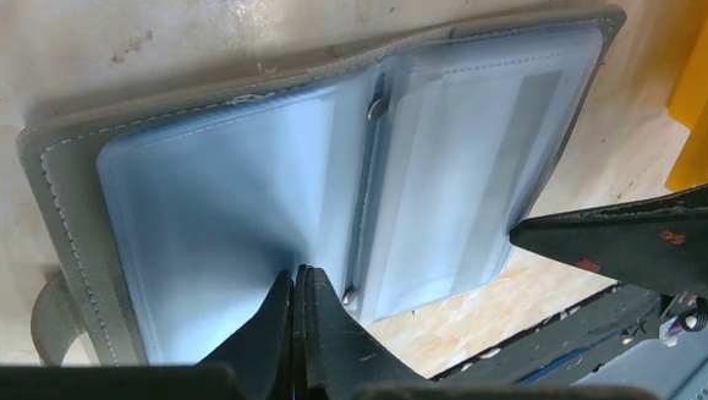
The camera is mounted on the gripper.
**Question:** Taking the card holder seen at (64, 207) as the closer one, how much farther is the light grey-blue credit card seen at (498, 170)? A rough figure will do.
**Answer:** 6 cm

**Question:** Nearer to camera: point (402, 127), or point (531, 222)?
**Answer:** point (402, 127)

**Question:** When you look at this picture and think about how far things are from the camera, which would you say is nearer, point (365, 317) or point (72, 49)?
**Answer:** point (72, 49)

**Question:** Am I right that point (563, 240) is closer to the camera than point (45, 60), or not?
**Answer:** no

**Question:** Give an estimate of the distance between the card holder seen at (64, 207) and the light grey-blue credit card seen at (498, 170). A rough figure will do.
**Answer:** 12 cm

